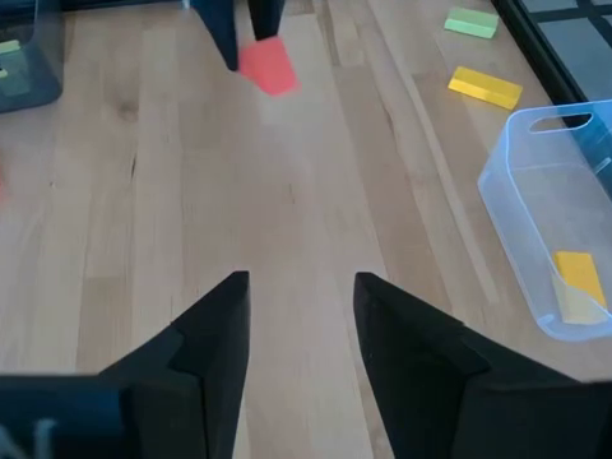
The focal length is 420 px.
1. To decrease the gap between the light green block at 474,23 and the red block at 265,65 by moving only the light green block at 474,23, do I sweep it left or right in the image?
Left
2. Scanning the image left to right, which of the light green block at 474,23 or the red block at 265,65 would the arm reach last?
The light green block
